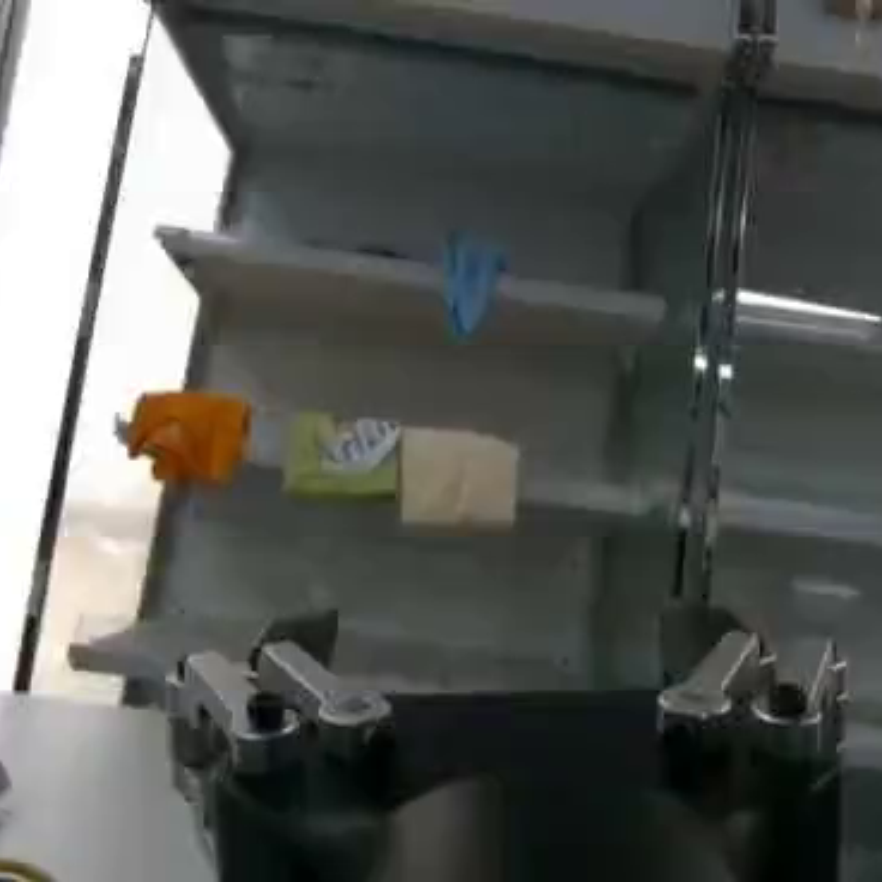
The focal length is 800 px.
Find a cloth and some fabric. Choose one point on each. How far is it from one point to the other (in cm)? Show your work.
Cloth: pixel (458, 492), depth ≈ 129.4 cm
Fabric: pixel (341, 454), depth ≈ 129.2 cm
Gap across the image ≈ 20.0 cm
Depth gap = 129.4 − 129.2 = 0.2 cm
Distance = √(gap across the image² + depth gap²) = √(20.0² + 0.2²) = 20.0 cm
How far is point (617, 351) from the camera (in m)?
1.603
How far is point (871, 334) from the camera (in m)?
1.327
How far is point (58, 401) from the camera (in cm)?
188.1
